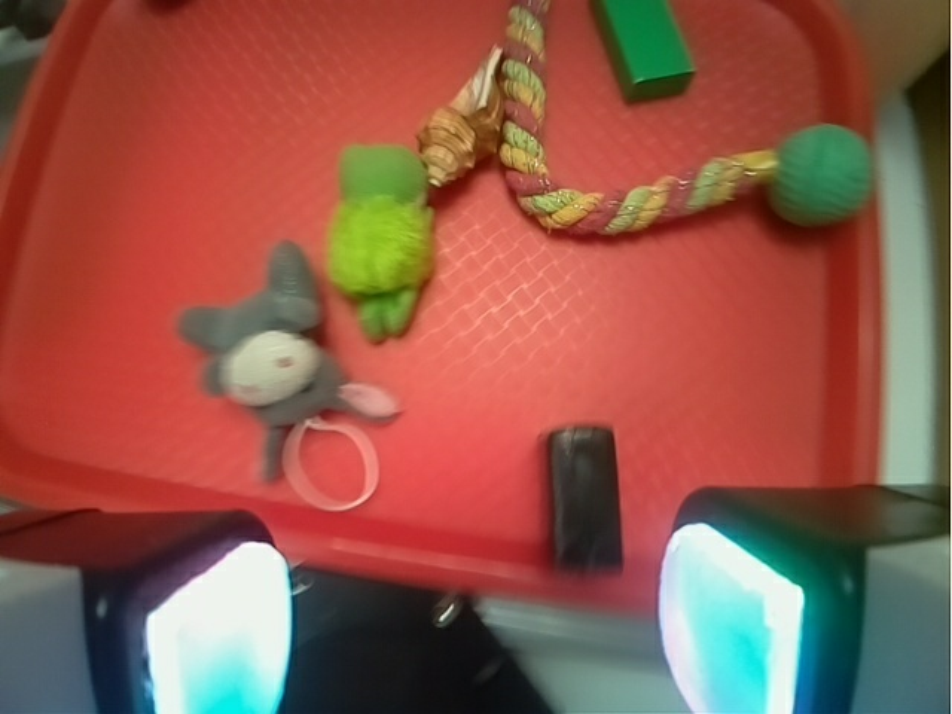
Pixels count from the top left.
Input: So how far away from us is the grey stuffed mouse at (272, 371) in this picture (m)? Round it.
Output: Approximately 0.17 metres.
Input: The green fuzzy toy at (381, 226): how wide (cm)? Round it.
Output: Approximately 4 centimetres.
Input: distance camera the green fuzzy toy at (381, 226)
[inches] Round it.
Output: Approximately 7 inches.
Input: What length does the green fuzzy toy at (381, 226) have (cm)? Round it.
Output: Approximately 7 centimetres.
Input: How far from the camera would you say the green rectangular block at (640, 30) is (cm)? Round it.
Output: Approximately 21 centimetres.
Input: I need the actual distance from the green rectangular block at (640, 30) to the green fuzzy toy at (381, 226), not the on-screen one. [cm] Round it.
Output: Approximately 16 centimetres.
